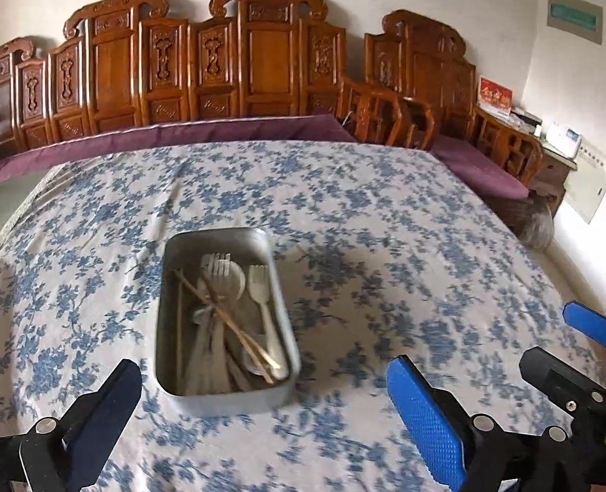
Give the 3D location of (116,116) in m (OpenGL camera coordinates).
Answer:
(-0.818, 0.617, -1.112)

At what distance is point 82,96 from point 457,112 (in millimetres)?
1898

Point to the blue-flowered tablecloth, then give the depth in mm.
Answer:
(364, 215), 525 mm

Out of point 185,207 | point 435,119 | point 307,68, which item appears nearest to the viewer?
point 185,207

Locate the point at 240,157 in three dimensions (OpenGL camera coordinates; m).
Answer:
(-0.135, 0.198, -0.654)

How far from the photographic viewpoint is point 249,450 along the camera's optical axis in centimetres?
22.0

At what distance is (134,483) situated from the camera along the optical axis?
0.562 ft

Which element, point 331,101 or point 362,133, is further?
point 331,101

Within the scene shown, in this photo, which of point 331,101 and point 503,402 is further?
point 331,101

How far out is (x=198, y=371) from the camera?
0.864 feet

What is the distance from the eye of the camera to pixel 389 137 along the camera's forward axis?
98.1cm

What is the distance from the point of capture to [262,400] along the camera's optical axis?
22.8 cm

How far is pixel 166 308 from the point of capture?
0.930 feet

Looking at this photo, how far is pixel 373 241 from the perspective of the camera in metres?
0.47

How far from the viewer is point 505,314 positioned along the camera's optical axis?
0.38 meters

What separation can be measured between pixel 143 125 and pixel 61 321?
1.17 m

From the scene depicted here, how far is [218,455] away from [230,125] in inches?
45.71

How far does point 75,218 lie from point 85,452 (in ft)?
1.74
